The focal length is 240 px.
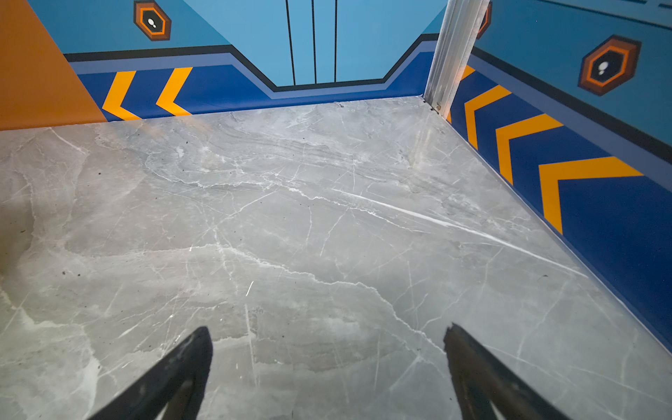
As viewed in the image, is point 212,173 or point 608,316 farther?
point 212,173

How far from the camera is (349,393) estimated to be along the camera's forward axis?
0.479ft

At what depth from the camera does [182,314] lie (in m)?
0.177

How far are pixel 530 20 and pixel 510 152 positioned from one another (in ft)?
0.483

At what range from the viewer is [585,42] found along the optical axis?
235mm

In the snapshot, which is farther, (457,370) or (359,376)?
(359,376)

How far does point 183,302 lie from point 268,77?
34.8 centimetres

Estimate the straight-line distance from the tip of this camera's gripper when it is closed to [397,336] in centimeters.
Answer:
9.5

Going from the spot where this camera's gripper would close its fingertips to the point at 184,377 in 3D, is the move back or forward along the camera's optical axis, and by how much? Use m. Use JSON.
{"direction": "back", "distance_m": 0.017}

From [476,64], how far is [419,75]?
0.095 m

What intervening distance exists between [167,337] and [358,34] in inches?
17.16

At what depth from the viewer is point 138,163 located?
0.970 ft

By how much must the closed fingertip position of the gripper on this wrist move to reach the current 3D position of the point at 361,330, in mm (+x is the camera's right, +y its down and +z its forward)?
(24, 34, 75)

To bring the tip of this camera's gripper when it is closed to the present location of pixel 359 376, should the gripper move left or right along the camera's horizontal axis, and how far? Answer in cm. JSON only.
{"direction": "right", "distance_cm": 2.1}

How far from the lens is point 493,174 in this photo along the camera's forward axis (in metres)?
0.281

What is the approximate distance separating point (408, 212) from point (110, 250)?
0.282 meters

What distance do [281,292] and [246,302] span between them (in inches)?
1.09

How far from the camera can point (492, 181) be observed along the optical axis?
0.271m

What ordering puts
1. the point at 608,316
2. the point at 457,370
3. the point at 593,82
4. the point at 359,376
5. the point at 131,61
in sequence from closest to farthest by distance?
1. the point at 457,370
2. the point at 359,376
3. the point at 608,316
4. the point at 593,82
5. the point at 131,61

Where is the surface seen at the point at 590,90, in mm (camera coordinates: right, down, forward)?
(261, -107, 235)

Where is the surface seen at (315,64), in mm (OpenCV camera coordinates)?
(-23, -221, 398)

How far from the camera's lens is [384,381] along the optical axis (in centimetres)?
15.0

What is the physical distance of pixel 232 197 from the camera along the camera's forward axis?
0.256 metres

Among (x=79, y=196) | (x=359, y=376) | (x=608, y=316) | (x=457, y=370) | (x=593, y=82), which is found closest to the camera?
(x=457, y=370)

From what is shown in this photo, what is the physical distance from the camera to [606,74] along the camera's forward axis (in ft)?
0.729

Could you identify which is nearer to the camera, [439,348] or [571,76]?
[439,348]

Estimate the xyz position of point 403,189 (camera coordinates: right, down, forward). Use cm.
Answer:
(8.3, -1.6, 26.4)
